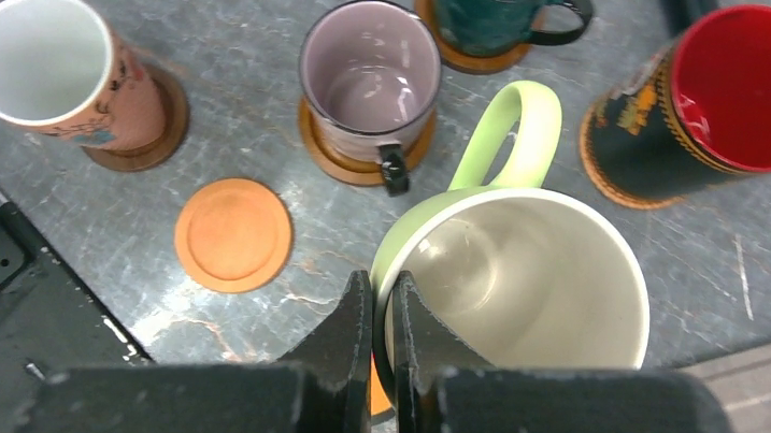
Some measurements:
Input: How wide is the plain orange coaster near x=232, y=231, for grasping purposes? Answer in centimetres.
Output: about 9.0 centimetres
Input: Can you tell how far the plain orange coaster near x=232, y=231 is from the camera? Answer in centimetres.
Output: about 36.0 centimetres
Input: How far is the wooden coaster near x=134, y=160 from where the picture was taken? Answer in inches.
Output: about 14.2 inches
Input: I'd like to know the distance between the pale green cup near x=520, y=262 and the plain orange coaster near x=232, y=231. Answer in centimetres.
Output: about 25.3 centimetres
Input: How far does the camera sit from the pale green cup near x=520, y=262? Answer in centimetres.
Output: about 17.5 centimetres
